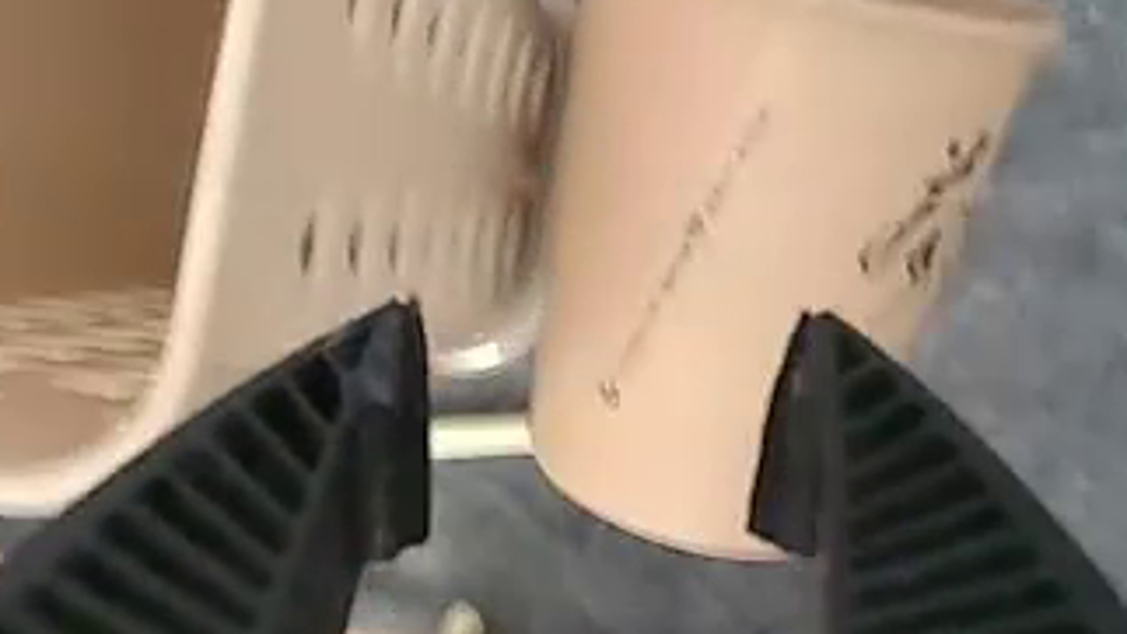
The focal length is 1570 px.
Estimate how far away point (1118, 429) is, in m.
0.267
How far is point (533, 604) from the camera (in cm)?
29.4
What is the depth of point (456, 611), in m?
0.298
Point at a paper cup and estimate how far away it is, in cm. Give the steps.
Pixel: (792, 92)
Endpoints: (555, 191), (936, 286)
Apparent span = sqrt((936 - 555)^2 + (286 - 191)^2) = 393 px
Actual span: about 5.9 cm
Depth = focal length * actual span / apparent span = 1570 * 5.9 / 393 = 23.6 cm
